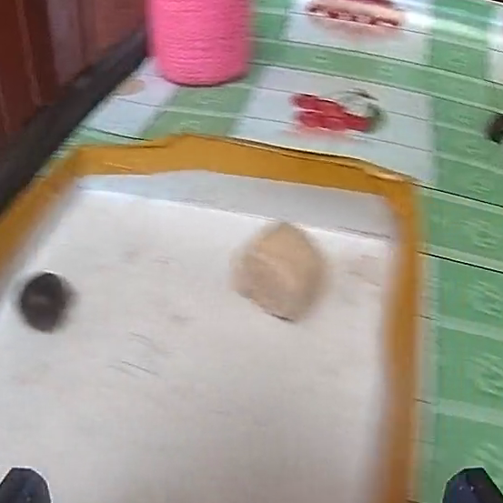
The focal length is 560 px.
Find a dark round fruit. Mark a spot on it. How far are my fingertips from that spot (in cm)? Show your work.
Where the fingertips would meet: at (242, 466), depth ≈ 13.1 cm
Dark round fruit: at (48, 296), depth ≈ 23.2 cm
Ahead = object depth − fingertip depth = 23.2 − 13.1 = 10.1 cm
Right of the fingertips ≈ -8.4 cm
Down from the fingertips ≈ -4.6 cm
Total distance = √(ahead² + right² + down²) = √(10.1² + (-8.4)² + (-4.6)²) = 13.9 cm
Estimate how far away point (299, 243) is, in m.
0.236
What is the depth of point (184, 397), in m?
0.222
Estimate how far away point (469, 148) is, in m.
0.357
